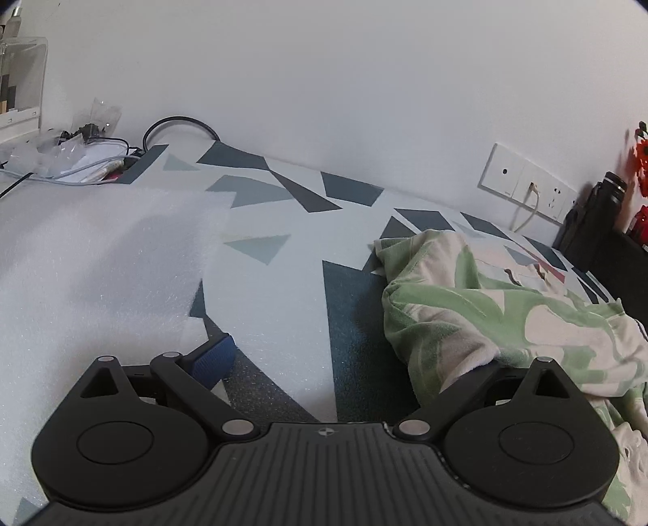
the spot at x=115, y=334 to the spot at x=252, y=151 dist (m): 0.404
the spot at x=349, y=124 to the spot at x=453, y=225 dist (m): 0.235
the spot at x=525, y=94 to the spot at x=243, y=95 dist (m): 0.519
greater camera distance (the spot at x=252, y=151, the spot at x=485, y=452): spot at x=252, y=151
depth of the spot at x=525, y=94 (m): 0.410
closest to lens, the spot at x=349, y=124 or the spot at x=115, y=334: spot at x=115, y=334
